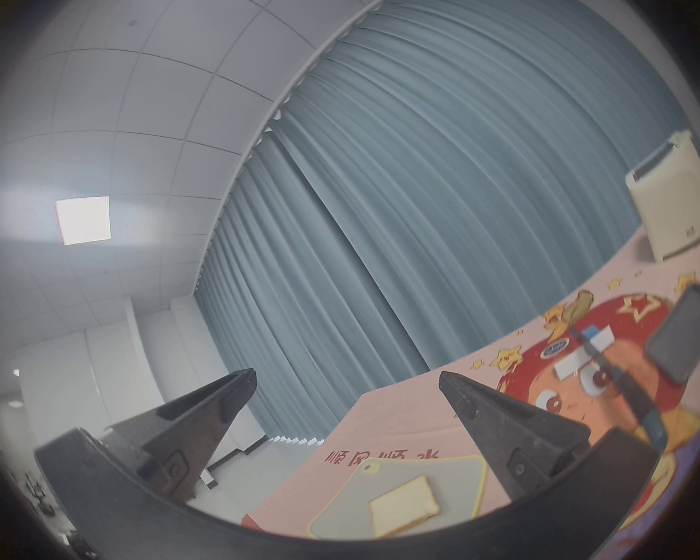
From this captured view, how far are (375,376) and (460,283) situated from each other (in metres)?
0.828

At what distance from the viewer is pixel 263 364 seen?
2.034 meters

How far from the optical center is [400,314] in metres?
1.061

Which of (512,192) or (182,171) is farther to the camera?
(182,171)

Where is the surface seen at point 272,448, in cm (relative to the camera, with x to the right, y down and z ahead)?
(-111.4, 244.3, 216.0)

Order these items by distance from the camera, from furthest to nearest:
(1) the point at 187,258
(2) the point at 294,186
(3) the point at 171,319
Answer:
1. (3) the point at 171,319
2. (1) the point at 187,258
3. (2) the point at 294,186

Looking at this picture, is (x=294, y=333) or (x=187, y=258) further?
(x=187, y=258)

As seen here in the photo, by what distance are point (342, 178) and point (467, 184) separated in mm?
722

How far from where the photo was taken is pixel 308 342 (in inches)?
61.64

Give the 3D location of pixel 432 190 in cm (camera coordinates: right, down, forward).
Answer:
(42.9, -46.0, 91.0)

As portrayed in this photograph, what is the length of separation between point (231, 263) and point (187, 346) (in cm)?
193.2

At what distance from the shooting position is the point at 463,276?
2.938 ft

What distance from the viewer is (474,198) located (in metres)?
0.811

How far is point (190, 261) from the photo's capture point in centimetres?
239.6

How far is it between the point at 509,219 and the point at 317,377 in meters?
1.754

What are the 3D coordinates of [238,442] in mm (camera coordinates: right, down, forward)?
(-1752, 2574, 2264)

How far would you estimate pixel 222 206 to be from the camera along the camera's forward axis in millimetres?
1994

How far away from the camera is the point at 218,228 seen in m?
2.152

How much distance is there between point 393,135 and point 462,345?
3.993 ft

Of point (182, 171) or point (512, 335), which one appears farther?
point (182, 171)

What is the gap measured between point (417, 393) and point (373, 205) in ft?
3.148

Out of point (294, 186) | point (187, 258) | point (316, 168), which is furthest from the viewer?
point (187, 258)

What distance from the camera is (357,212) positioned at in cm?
114.8
